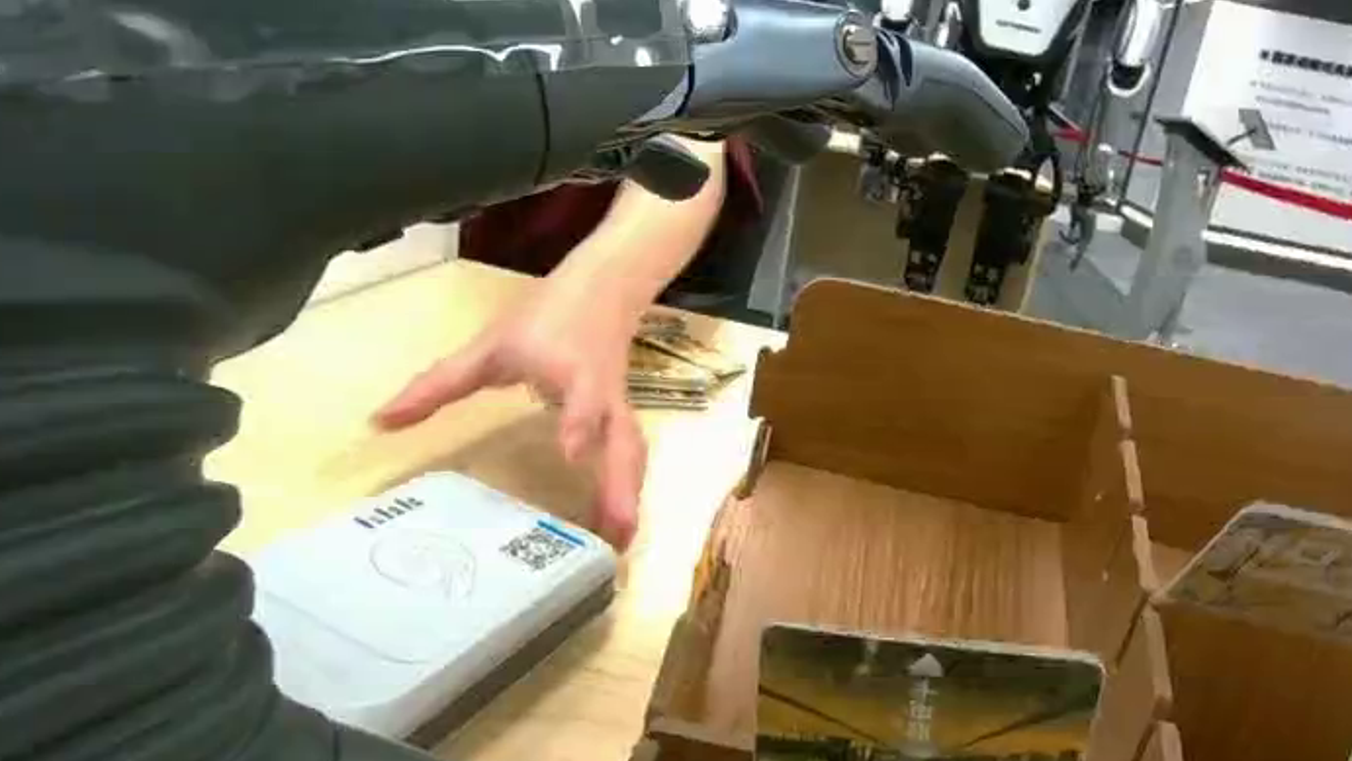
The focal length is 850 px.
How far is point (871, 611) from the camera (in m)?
0.229
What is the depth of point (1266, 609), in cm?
18.6
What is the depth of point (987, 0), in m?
2.005
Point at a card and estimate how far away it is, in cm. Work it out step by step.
Position in the image: (906, 722)
Endpoints: (759, 716), (1089, 734)
Size in the image = sqrt((1089 - 759)^2 + (734 - 716)^2) = 330 px
Real size ≈ 5.3 cm
Distance = focal length * real size / size in the image = 850 * 5.3 / 330 = 13.7 cm
